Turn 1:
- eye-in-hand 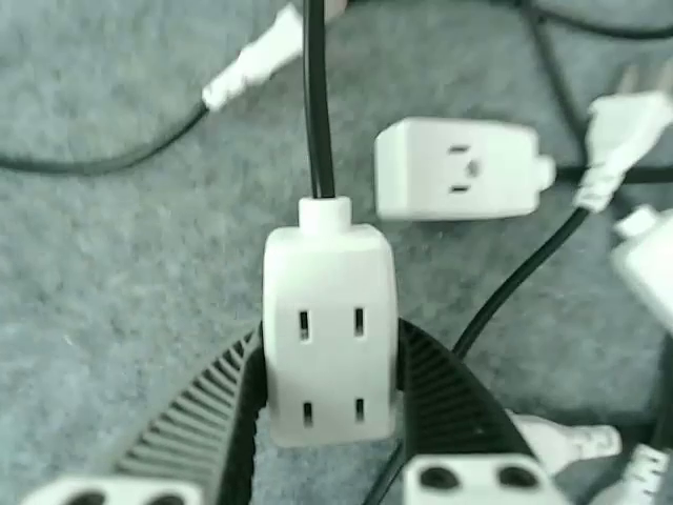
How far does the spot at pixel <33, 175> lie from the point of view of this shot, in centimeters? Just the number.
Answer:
13.7
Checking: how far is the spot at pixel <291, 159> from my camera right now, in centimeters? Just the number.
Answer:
13.9
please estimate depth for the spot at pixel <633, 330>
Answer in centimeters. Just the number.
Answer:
15.6
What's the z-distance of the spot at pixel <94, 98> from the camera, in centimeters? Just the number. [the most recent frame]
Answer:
13.2
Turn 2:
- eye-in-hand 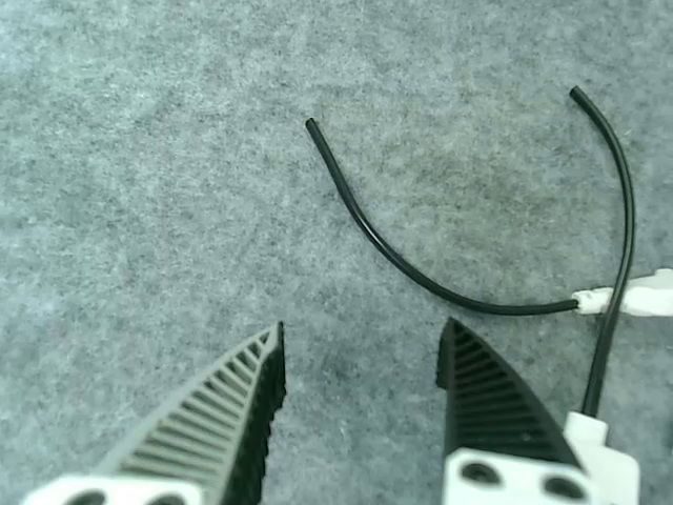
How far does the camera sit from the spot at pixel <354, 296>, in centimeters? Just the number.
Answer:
19.1
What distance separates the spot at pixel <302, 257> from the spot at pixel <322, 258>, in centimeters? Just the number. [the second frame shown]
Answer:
0.8
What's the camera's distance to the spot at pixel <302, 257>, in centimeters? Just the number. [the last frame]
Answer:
19.1
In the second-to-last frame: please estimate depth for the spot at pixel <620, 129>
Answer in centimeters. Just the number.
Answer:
13.8
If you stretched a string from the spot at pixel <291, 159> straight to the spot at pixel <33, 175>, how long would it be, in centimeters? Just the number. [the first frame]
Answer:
7.4
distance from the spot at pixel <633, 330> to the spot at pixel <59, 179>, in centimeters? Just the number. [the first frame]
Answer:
18.4
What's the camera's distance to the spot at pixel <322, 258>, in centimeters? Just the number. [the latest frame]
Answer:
19.2
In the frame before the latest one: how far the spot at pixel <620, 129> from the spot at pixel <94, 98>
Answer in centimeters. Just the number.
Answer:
14.9
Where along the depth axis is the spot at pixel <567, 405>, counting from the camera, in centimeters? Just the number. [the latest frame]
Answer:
19.2
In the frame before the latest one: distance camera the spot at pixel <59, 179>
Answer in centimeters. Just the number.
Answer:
13.8
